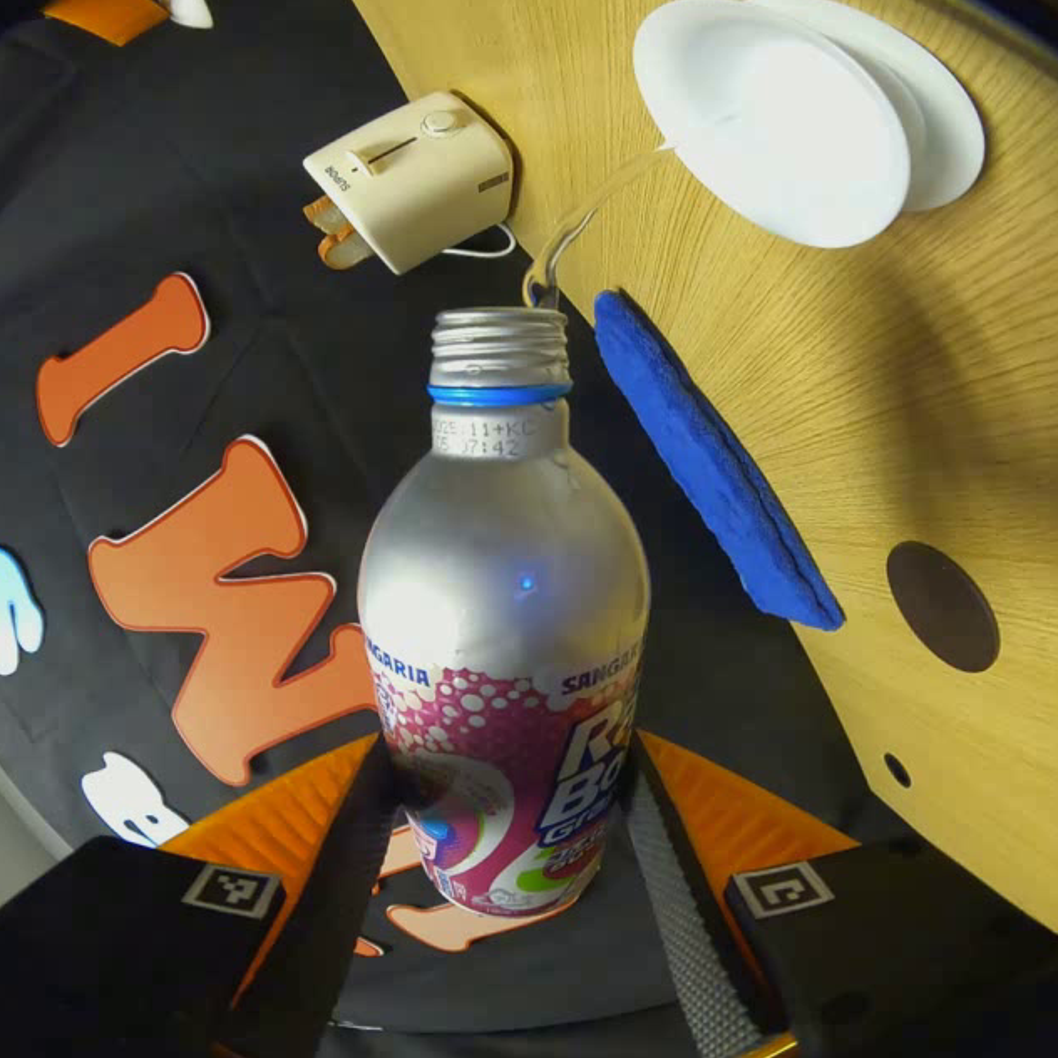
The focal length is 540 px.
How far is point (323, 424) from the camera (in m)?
0.550
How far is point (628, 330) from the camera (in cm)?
38.8
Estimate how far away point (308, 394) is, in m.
0.547
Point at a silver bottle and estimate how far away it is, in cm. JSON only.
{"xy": [504, 571], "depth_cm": 8.3}
